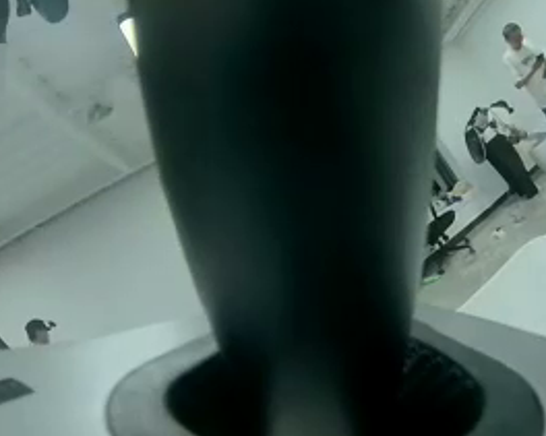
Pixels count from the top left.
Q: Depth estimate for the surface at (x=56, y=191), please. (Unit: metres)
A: 3.23 m
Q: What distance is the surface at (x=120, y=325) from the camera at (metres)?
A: 3.34 m
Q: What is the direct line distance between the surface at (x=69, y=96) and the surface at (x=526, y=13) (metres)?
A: 4.86 m
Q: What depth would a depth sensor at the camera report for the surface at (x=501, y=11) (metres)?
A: 2.75 m
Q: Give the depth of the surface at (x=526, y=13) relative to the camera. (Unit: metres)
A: 2.45 m
